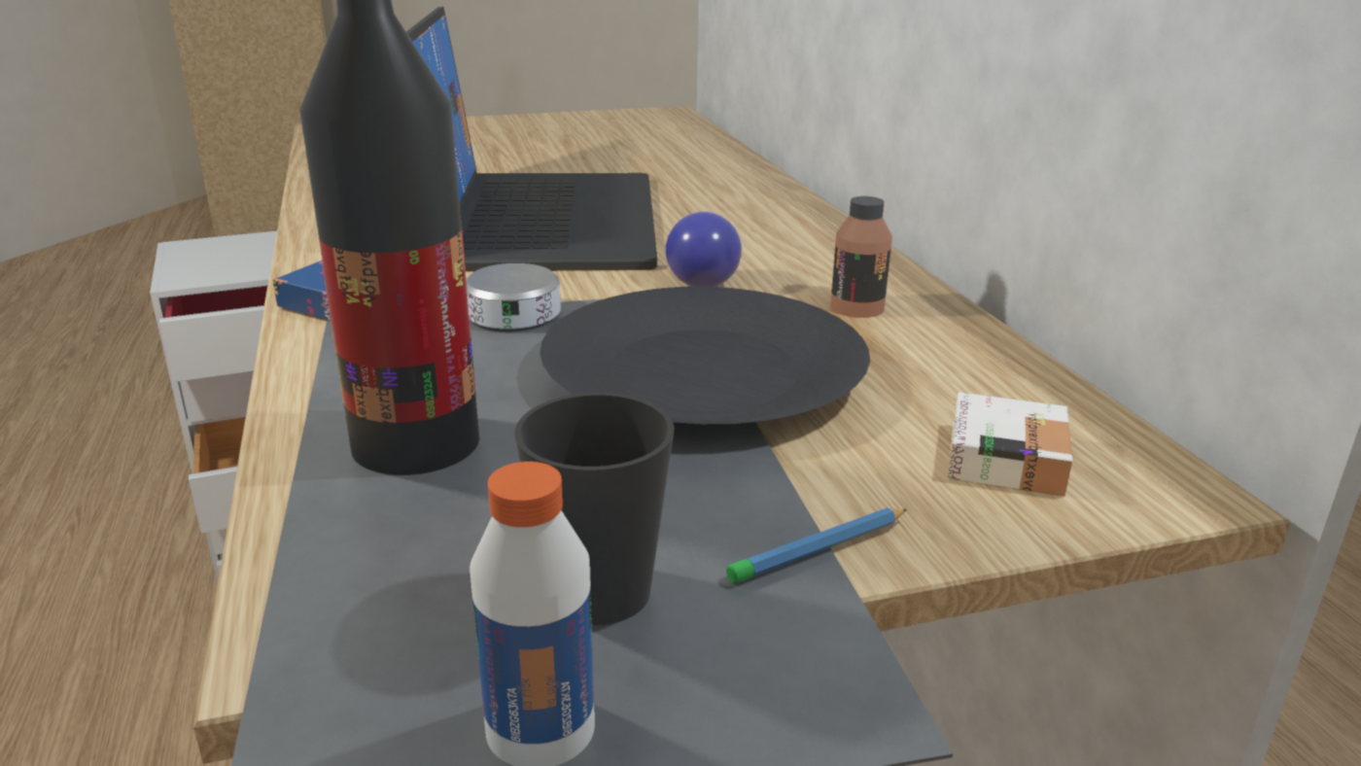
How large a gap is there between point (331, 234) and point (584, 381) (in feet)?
0.756

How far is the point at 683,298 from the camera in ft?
3.033

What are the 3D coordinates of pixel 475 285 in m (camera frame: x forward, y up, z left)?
(0.901, 0.085, 0.179)

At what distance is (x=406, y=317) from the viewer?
63.7 centimetres

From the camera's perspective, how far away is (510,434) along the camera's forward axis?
0.737 meters

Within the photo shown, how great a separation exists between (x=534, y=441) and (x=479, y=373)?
0.289 meters

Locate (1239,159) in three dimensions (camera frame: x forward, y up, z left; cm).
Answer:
(68.1, 14.7, -36.9)

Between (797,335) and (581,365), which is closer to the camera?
(581,365)

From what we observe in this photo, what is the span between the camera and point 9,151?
3.226 meters

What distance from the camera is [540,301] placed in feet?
2.937

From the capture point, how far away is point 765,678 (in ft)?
1.697

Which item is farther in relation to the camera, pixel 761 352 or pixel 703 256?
pixel 703 256

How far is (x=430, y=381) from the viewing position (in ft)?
2.172

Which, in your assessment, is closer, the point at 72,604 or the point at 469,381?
the point at 469,381

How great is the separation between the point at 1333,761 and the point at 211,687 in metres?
1.576

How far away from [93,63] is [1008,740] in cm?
359.6

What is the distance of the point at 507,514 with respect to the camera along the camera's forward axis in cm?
41.6
